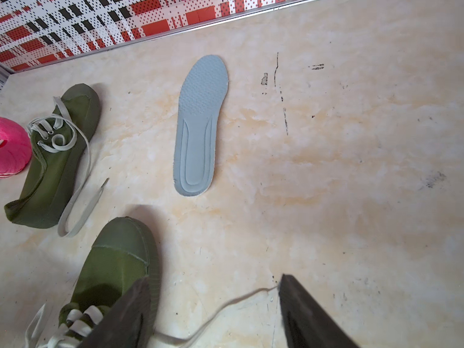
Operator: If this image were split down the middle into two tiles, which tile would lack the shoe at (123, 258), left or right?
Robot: right
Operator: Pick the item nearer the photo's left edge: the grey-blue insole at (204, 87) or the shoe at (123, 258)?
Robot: the shoe
